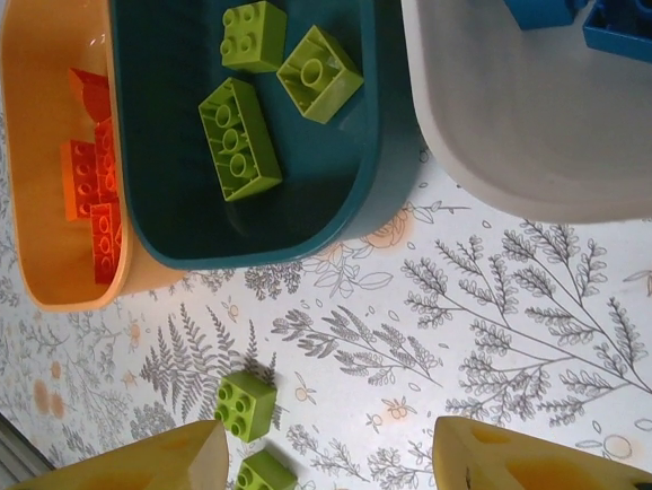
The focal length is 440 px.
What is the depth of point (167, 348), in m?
0.34
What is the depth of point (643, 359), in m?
0.17
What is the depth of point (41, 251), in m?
0.35
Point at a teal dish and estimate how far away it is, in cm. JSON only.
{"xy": [347, 168], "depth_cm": 23.3}
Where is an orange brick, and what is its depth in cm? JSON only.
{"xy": [77, 152], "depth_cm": 35.0}
